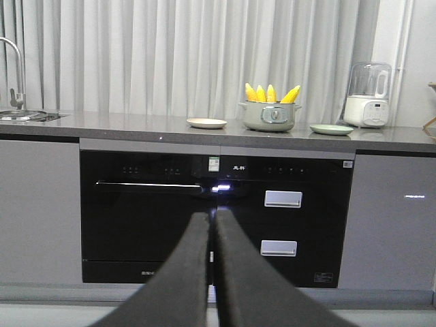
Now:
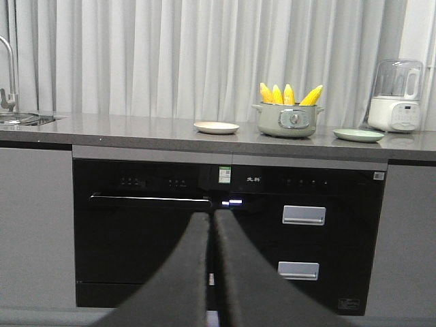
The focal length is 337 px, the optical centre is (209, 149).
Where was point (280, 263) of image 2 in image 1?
[263, 241]
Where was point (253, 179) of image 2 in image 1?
[238, 167]
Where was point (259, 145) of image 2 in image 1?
[244, 137]
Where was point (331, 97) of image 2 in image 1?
[311, 96]
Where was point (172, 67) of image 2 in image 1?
[166, 69]
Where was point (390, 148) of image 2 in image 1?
[357, 140]
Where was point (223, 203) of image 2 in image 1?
[213, 188]
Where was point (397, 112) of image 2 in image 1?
[368, 109]
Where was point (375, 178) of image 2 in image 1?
[344, 166]
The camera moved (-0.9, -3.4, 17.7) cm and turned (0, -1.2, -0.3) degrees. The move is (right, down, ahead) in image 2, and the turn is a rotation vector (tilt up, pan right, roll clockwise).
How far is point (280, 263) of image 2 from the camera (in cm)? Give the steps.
Match in image 1: (263, 241)
Lens distortion: small
Corrected for the turn = (263, 241) rotated by (0, 1.2, 0.3) degrees = (270, 242)
Disparity in y = 242 − 263 = -21 px
Pixels from centre = 242 − 149 = 93 px
Depth = (focal length × move down − pixels from centre × move ahead) / disparity = (337 × (-3.4) − 93 × 17.7) / (-21) = (-1145.8 − 1646.1) / (-21) = -2791.9 / (-21) = 132.9 cm
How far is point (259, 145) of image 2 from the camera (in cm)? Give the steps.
Match in image 1: (244, 137)
Lens distortion: small
Corrected for the turn = (244, 137) rotated by (0, 1.2, 0.3) degrees = (251, 137)
Disparity in x = 251 − 259 = -8 px, too small to triangulate
Depth ≈ 123.9 cm
